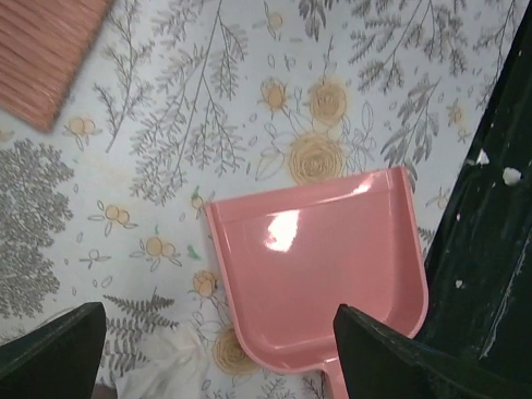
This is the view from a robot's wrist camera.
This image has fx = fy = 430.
> In the camera image, if the gripper moves a little to the right, is it moving away from or toward the pink dustpan?
Toward
> In a left-right flipped copy of this image, is the gripper to the left or right of the pink dustpan?
Right
